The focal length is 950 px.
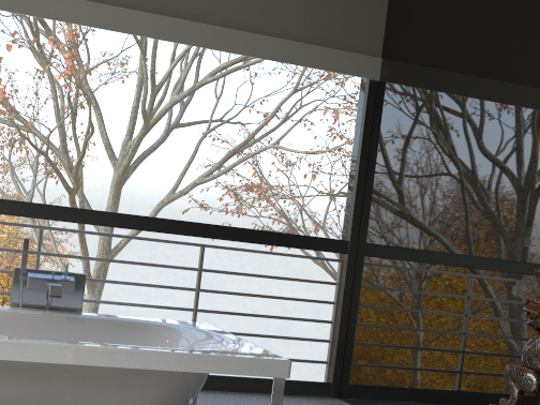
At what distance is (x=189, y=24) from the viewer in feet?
19.8

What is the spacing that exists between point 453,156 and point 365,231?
1.11 m

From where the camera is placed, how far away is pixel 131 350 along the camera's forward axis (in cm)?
402

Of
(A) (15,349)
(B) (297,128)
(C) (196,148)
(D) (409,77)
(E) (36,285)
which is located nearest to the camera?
(A) (15,349)

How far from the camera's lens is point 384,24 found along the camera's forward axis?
6.52 m

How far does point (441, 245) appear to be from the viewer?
5.45 meters

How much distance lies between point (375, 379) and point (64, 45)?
1036 centimetres

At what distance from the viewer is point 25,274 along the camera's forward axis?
17.1ft

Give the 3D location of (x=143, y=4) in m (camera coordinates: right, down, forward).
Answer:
(-0.78, -1.22, 5.94)

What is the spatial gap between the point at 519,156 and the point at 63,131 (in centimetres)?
1302

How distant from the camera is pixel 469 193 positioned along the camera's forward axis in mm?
5249

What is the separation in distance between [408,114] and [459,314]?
1.45 m

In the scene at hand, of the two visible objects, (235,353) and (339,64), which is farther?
(339,64)

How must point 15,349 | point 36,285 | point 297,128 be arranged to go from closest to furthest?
point 15,349 → point 36,285 → point 297,128

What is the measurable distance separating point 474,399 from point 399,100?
2.11 m

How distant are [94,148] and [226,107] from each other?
4.11ft

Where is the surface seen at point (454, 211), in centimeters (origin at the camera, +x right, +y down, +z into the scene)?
(104, 5, 537)

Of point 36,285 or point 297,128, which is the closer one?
point 36,285

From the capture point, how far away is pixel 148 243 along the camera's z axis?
7.54 metres

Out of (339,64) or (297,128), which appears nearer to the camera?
(339,64)

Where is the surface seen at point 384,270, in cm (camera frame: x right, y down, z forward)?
(73, 44, 607)

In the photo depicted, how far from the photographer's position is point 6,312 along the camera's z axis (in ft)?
16.3

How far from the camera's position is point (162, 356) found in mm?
4068
